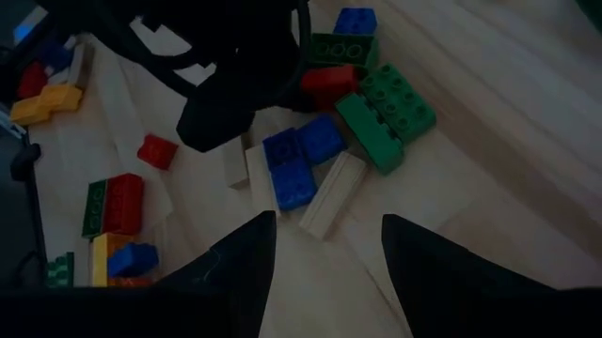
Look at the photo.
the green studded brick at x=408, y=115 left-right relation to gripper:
Right
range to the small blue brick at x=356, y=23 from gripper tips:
0.232 m
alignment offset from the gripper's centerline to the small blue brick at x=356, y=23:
Right 0.036 m, then up 0.084 m
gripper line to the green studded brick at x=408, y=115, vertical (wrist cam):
Up 0.013 m
